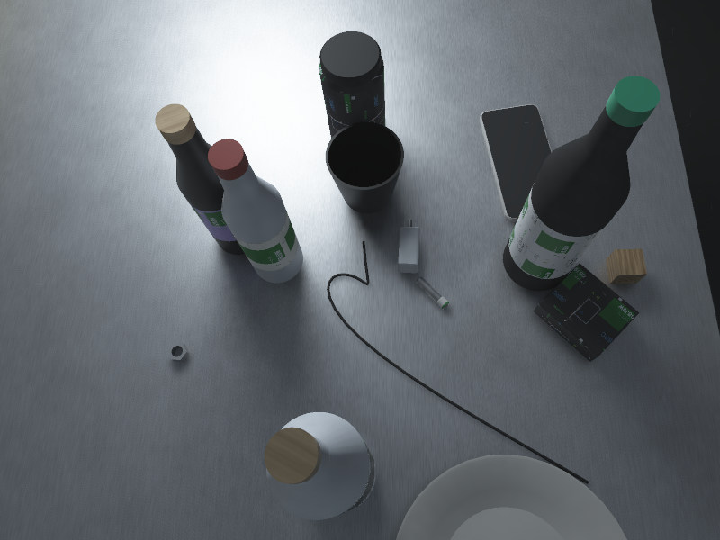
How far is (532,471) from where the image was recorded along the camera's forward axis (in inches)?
22.42

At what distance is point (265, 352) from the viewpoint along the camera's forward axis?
649 mm

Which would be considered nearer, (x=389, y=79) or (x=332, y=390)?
(x=332, y=390)

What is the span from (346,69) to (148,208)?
310 mm

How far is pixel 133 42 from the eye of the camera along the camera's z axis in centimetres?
82.4

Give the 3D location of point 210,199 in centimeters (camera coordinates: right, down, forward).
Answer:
(-14.8, -7.0, 56.5)

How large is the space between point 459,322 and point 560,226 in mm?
183

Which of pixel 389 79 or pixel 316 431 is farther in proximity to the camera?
pixel 389 79

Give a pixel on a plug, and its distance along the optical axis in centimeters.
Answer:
(409, 247), 65.5 centimeters

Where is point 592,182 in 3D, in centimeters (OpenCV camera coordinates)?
(18.6, -7.0, 45.8)

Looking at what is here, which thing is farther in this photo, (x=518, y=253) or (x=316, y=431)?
(x=518, y=253)

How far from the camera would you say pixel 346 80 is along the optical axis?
0.602 meters

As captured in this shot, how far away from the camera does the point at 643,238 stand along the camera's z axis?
67.2cm

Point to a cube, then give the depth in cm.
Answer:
[625, 266], 63.0 cm

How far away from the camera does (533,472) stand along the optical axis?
1.868 feet

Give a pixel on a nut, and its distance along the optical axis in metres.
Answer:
[173,350], 0.649 metres

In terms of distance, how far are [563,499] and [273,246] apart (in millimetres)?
382

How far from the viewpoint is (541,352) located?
631 millimetres

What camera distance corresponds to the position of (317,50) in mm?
800

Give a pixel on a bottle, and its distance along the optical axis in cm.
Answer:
(327, 466), 36.0 cm

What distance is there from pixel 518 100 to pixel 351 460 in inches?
21.40
